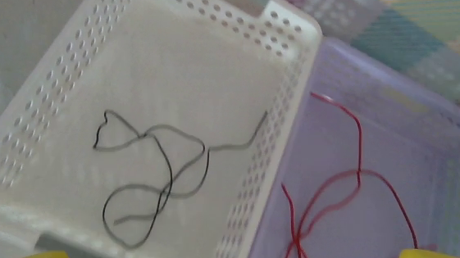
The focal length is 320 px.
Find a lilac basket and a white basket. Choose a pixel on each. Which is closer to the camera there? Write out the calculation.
Lilac basket: pixel (434, 151), depth ≈ 43.1 cm
White basket: pixel (156, 50), depth ≈ 36.2 cm
Compare the depths: 36.2 < 43.1
Closer: white basket
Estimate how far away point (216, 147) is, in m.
0.353
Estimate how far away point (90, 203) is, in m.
0.304
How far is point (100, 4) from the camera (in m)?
0.285
